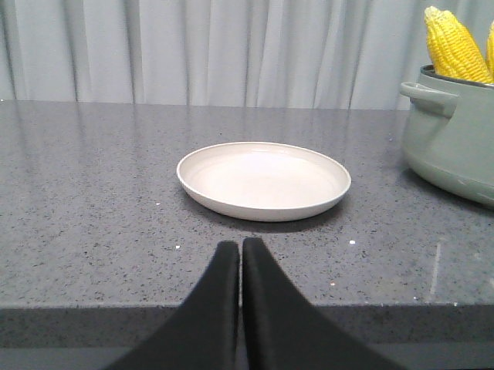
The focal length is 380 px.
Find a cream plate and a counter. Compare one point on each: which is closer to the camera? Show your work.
Cream plate: at (262, 181), depth ~ 46.6 cm
Counter: at (93, 200), depth ~ 41.9 cm
Depths: 41.9 < 46.6
Closer to the camera: counter
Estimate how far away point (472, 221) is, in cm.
40.1
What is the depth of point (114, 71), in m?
0.830
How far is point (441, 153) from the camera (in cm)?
42.9
